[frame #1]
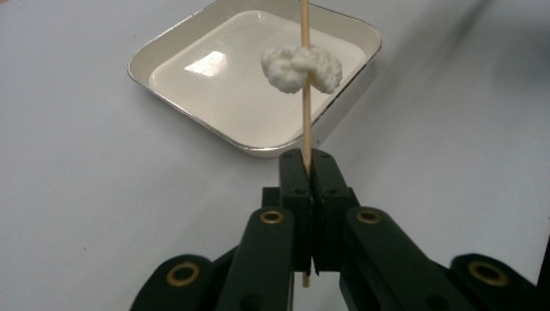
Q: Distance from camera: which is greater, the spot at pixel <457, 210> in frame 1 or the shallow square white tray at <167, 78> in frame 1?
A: shallow square white tray at <167, 78> in frame 1
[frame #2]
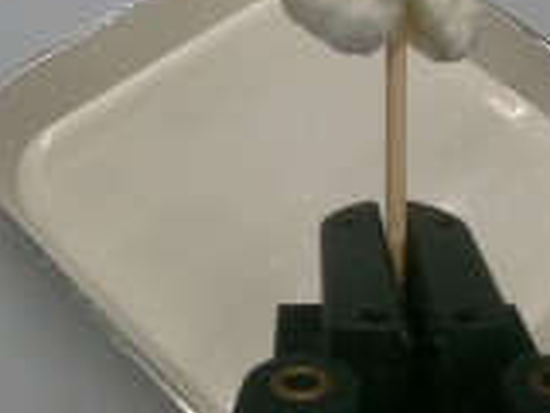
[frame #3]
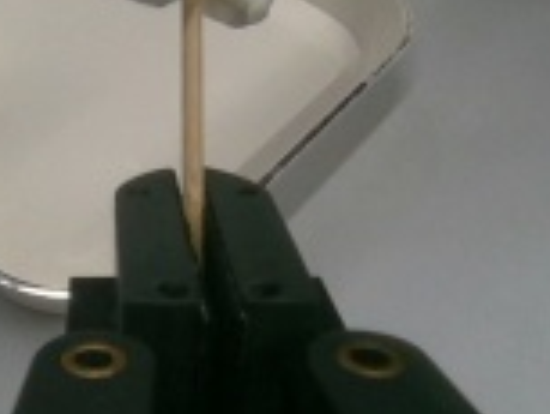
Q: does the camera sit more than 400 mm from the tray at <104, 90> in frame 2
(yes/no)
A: No
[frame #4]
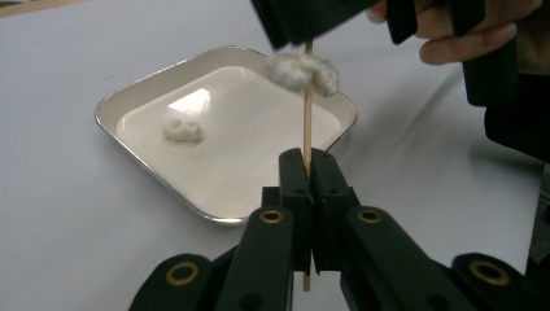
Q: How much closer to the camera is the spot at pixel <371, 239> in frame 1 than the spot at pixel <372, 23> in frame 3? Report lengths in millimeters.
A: 169
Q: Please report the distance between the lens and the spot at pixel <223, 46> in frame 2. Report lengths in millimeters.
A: 228
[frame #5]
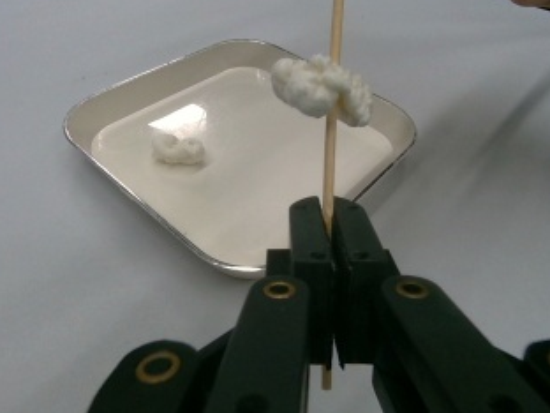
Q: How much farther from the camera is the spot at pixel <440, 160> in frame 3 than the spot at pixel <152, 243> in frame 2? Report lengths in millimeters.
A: 29
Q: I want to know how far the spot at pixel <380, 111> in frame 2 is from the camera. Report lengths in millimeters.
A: 220
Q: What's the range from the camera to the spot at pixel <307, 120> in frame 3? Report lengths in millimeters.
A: 209
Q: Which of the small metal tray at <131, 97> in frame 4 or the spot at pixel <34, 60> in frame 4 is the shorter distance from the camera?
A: small metal tray at <131, 97> in frame 4
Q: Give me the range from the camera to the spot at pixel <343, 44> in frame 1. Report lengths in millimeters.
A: 231
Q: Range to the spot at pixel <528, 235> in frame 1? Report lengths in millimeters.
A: 140
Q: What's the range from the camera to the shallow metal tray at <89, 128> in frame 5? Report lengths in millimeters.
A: 211
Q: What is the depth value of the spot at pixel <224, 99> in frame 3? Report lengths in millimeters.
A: 208
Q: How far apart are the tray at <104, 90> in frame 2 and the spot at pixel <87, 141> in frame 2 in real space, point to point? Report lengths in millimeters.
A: 17
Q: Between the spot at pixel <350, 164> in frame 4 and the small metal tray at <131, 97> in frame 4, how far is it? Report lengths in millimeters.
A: 173
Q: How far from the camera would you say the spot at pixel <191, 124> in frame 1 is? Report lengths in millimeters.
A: 193
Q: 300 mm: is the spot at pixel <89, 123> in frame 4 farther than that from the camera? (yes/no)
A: No
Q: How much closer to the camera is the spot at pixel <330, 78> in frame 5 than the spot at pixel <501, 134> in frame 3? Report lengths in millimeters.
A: 153
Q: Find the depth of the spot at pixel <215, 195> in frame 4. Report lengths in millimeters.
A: 175
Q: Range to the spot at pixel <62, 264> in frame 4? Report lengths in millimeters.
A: 141
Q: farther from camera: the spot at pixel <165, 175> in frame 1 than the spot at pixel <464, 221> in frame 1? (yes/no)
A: Yes
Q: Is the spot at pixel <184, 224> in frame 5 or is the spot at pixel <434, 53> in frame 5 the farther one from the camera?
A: spot at pixel <434, 53> in frame 5
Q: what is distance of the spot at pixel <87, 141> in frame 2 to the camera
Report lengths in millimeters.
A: 205
